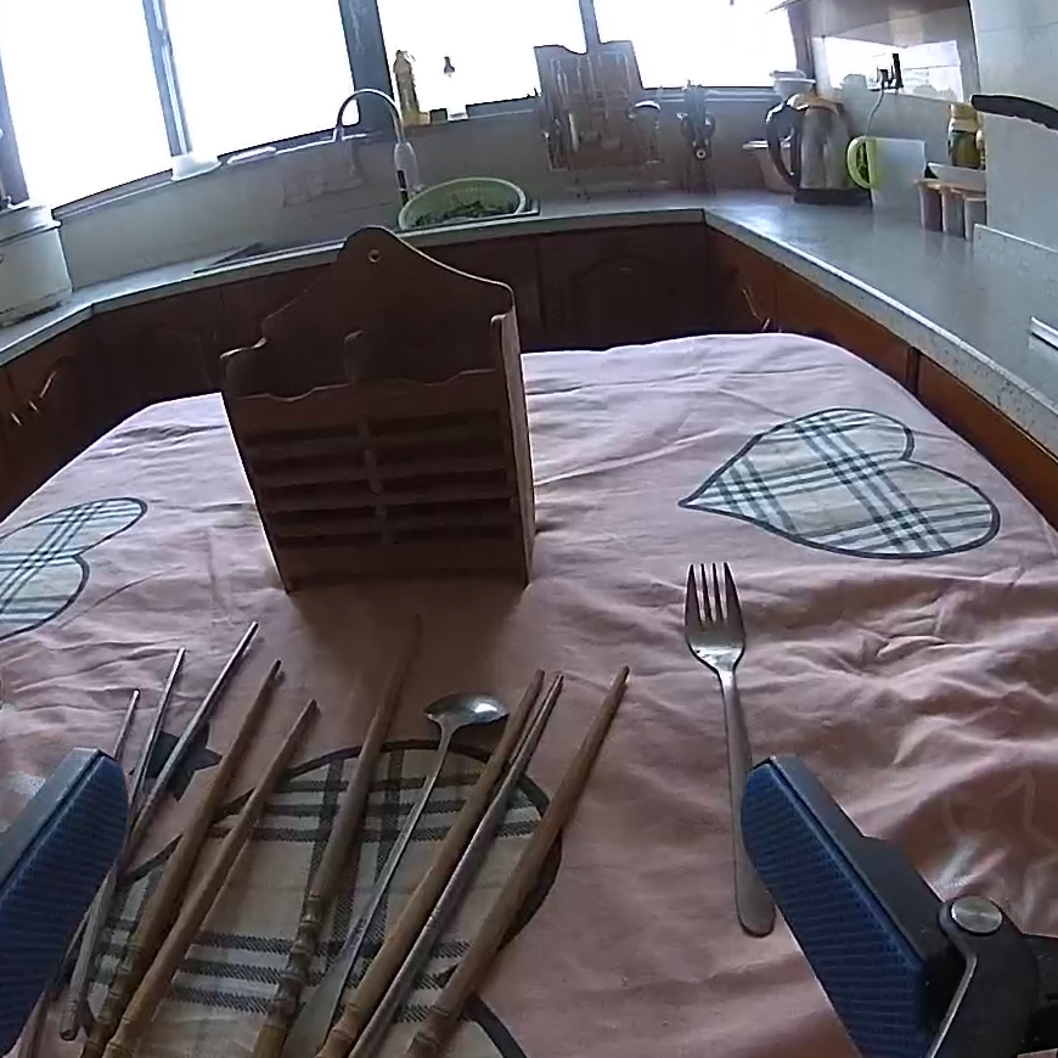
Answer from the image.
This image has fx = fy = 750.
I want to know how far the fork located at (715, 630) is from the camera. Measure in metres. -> The distance from the camera to the fork located at (715, 630) is 0.324 metres.
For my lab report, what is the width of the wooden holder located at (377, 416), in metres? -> The width of the wooden holder located at (377, 416) is 0.152 metres.
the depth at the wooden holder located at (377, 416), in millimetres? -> In this image, the depth of the wooden holder located at (377, 416) is roughly 363 millimetres.
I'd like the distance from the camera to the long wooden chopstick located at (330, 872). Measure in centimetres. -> The long wooden chopstick located at (330, 872) lies at roughly 24.4 centimetres from the camera.
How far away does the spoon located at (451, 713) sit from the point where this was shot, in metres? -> The spoon located at (451, 713) sits 0.305 metres from the camera.
